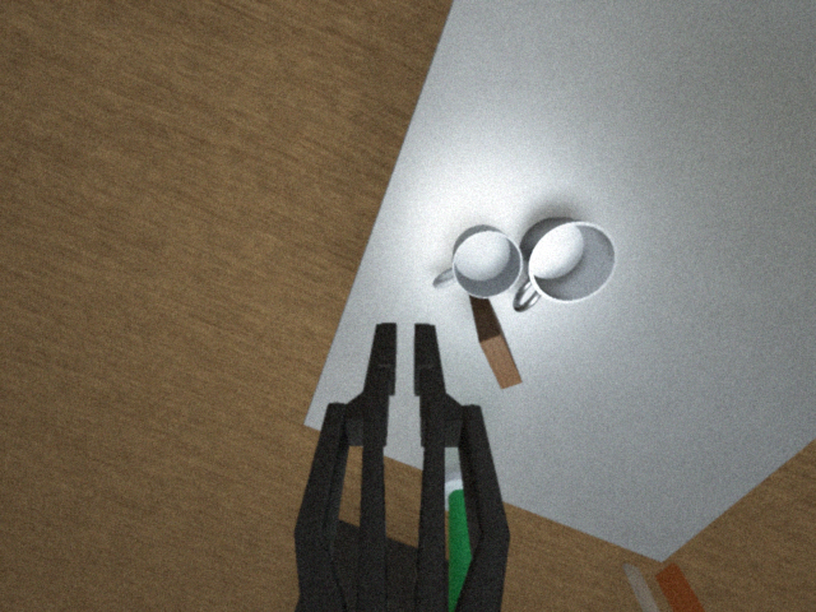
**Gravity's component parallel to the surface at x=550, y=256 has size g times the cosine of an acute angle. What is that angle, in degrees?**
90

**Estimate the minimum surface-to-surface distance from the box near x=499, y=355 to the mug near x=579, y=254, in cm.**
2

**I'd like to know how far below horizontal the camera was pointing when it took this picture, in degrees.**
67

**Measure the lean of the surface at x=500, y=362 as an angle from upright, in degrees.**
90

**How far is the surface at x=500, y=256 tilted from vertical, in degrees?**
89

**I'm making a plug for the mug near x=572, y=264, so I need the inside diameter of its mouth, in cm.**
9

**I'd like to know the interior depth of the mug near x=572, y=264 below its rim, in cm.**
7

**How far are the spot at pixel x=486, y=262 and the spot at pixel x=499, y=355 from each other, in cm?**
15

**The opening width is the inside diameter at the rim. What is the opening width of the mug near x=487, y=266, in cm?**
8

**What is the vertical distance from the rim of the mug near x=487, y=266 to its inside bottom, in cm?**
6

